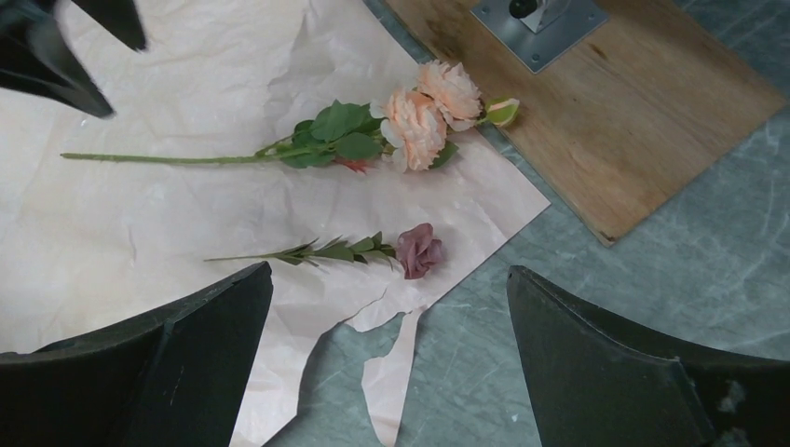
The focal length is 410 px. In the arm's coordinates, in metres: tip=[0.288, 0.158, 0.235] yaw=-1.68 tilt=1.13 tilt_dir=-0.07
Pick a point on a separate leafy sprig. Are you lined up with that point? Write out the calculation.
Separate leafy sprig: at (369, 249)
Spot straight below the gripper: (419, 306)
Offset right in the picture ≈ -0.041 m
Offset up in the picture ≈ 0.048 m
Picture right, in the arm's axes = (cos(yaw), sin(yaw)) = (cos(-1.68), sin(-1.68)) = (-0.109, -0.994)
Picture up, in the arm's axes = (-sin(yaw), cos(yaw)) = (0.994, -0.109)
Move = offset right × picture right + offset up × picture up = -0.041 × (-0.109, -0.994) + 0.048 × (0.994, -0.109) = (0.052, 0.036) m
Goal = tip + move = (0.288, 0.158) + (0.052, 0.036) = (0.340, 0.194) m
Length of the move = √(0.052² + 0.036²) = 0.063 m
Lined up (within 0.02 m)? 0.063 ≥ 0.02, so no
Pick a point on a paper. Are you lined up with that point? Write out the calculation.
Paper: at (114, 228)
Spot straight below the gripper: (419, 306)
Offset right in the picture ≈ -0.309 m
Offset up in the picture ≈ 0.079 m
Picture right, in the arm's axes = (cos(yaw), sin(yaw)) = (cos(-1.68), sin(-1.68)) = (-0.109, -0.994)
Picture up, in the arm's axes = (-sin(yaw), cos(yaw)) = (0.994, -0.109)
Move = offset right × picture right + offset up × picture up = -0.309 × (-0.109, -0.994) + 0.079 × (0.994, -0.109) = (0.112, 0.299) m
Goal = tip + move = (0.288, 0.158) + (0.112, 0.299) = (0.400, 0.457) m
Length of the move = √(0.112² + 0.299²) = 0.319 m
Lined up (within 0.02 m)? 0.319 ≥ 0.02, so no
